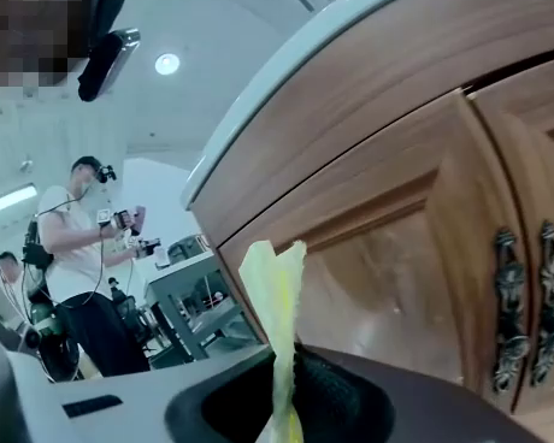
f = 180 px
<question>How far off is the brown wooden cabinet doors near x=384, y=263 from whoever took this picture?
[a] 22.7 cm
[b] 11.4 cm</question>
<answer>[b] 11.4 cm</answer>
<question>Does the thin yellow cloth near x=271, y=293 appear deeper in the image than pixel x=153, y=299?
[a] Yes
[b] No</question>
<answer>[b] No</answer>
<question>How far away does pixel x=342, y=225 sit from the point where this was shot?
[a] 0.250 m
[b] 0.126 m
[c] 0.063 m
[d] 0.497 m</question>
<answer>[b] 0.126 m</answer>
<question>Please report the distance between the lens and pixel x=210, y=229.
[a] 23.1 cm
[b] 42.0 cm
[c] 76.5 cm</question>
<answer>[a] 23.1 cm</answer>
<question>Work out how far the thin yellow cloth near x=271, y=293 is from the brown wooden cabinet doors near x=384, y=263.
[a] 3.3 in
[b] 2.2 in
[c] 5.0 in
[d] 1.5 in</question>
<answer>[a] 3.3 in</answer>
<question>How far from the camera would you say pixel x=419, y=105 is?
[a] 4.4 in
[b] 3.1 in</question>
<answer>[b] 3.1 in</answer>
